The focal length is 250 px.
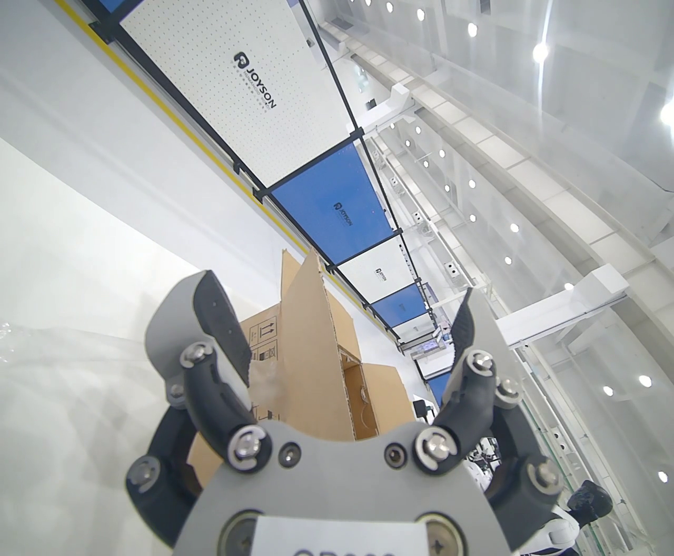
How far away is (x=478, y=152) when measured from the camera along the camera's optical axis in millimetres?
7610

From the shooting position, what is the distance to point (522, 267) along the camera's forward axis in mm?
7853

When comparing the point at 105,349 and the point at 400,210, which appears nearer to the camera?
the point at 105,349

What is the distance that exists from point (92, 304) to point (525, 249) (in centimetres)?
908.7

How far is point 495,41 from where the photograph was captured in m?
5.364

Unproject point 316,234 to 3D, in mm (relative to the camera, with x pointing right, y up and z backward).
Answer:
(-310, 530, -3000)

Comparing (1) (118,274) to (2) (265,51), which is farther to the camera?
(2) (265,51)

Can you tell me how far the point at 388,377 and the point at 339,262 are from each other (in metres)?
2.935

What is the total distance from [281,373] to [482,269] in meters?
9.387

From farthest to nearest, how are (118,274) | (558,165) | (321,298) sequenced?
1. (558,165)
2. (118,274)
3. (321,298)

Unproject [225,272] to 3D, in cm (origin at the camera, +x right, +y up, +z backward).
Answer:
(-70.0, 3.6, -148.6)

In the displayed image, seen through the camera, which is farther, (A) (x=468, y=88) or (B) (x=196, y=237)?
(A) (x=468, y=88)

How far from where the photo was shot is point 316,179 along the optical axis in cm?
246.2

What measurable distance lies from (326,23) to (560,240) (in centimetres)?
1061.8

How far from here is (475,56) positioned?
20.084ft

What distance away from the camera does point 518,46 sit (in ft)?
16.135

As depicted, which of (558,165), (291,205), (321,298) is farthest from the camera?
(558,165)

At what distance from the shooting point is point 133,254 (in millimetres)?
361

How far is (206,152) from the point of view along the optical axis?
74.52 inches

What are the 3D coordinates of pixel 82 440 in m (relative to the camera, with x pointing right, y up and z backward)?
(-0.256, -0.160, -0.224)

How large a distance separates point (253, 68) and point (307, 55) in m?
0.388

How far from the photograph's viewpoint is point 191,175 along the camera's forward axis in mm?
1607

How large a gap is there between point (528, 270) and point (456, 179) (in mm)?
3741
